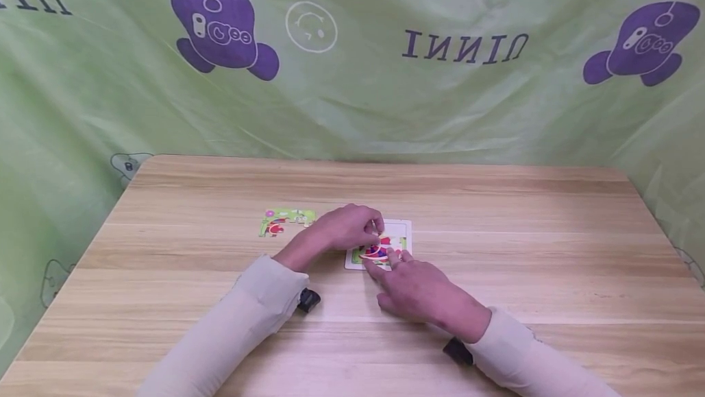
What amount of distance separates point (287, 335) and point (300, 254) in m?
0.145

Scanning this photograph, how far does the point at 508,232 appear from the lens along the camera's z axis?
55.5 centimetres

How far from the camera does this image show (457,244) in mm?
541

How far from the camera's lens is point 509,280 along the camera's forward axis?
0.494 meters

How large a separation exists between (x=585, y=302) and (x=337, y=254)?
397 millimetres

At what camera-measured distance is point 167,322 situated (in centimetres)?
46.8

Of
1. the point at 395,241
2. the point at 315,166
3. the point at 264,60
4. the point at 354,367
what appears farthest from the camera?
the point at 315,166

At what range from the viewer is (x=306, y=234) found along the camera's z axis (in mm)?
448

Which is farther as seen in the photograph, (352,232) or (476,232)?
(476,232)

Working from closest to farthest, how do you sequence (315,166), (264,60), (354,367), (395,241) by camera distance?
(354,367), (264,60), (395,241), (315,166)

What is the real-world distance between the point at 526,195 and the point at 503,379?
0.389 m

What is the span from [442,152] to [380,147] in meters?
0.126

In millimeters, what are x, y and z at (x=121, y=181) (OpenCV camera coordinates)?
(-477, -39, 700)

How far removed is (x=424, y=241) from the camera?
54.6cm

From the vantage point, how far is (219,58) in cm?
47.4

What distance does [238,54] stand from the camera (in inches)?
18.37

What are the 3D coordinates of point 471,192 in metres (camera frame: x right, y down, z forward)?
(0.239, -0.014, 0.621)

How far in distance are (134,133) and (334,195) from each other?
0.406 metres

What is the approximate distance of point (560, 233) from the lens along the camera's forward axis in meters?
0.550

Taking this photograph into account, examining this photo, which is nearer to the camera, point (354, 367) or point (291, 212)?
point (354, 367)

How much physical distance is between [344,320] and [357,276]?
0.249ft

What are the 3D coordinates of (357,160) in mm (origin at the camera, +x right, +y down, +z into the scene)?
(11, -88, 668)
